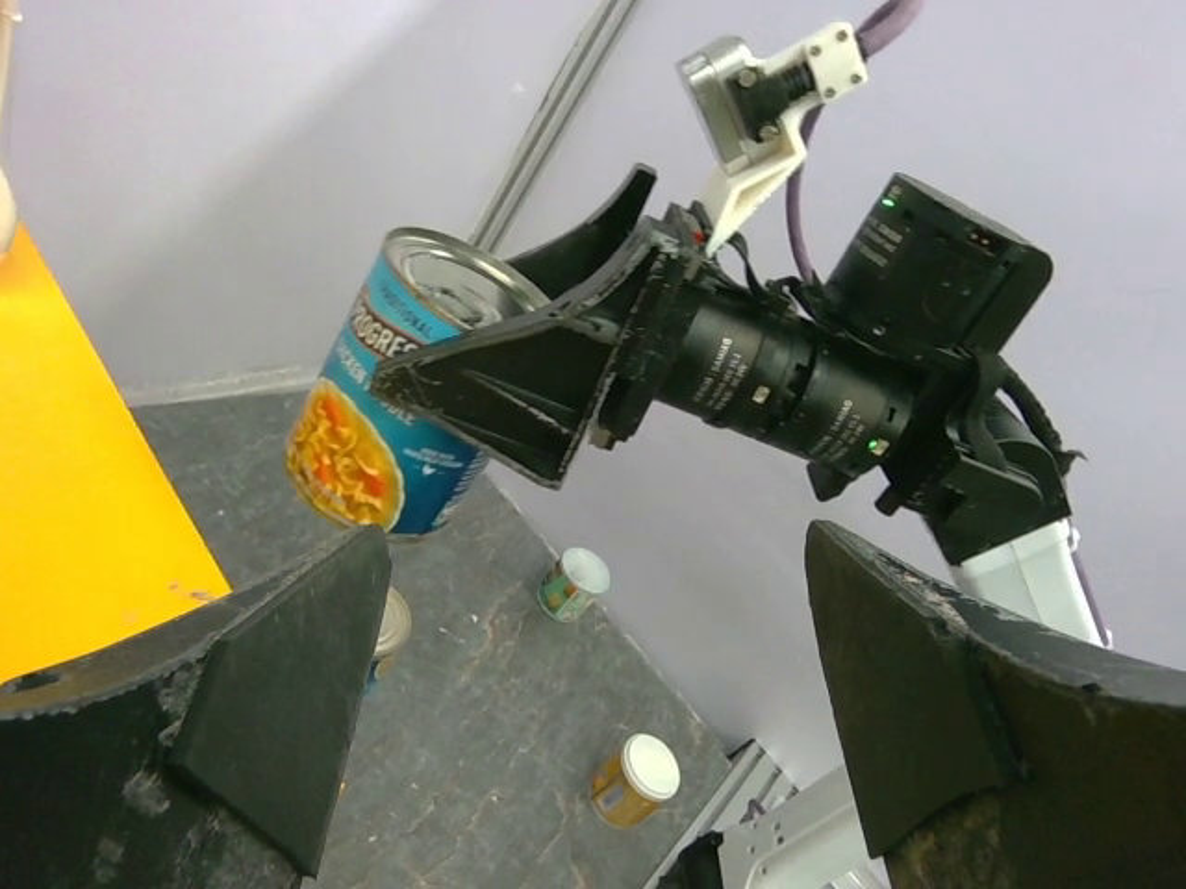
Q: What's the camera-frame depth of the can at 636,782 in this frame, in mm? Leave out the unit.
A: 687
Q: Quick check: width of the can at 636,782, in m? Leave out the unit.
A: 0.062
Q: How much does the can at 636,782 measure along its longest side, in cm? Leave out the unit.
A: 9.6
